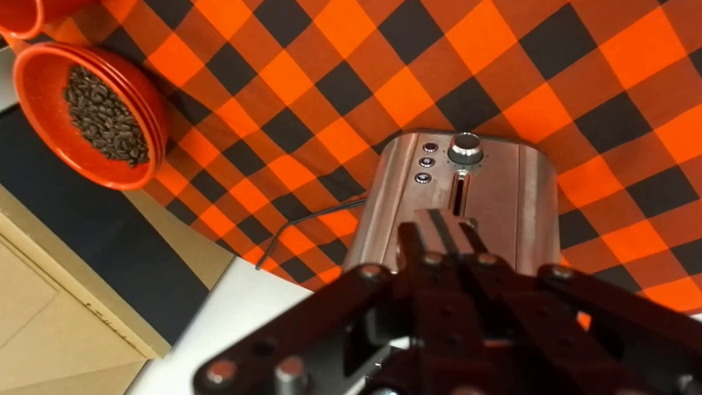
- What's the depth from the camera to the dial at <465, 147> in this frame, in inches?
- 13.5in.
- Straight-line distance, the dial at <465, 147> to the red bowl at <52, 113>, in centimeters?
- 44.8cm.
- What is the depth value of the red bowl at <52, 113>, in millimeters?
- 485mm.
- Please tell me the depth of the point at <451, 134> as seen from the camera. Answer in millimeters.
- 375mm.
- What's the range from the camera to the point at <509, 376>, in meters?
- 0.087m.
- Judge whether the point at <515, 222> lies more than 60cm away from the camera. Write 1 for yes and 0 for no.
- 0
